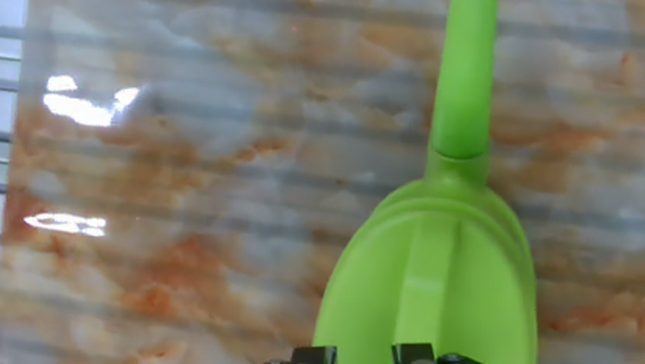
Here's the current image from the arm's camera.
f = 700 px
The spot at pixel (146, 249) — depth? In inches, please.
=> About 21.3 inches from the camera.
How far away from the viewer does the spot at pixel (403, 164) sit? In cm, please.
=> The depth is 49.0 centimeters.
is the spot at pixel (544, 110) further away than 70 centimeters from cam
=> No
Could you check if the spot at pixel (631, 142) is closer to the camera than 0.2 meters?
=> No
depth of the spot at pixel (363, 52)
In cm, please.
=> 48.9 centimeters.
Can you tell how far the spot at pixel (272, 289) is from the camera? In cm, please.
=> Maybe 52.1 centimeters.
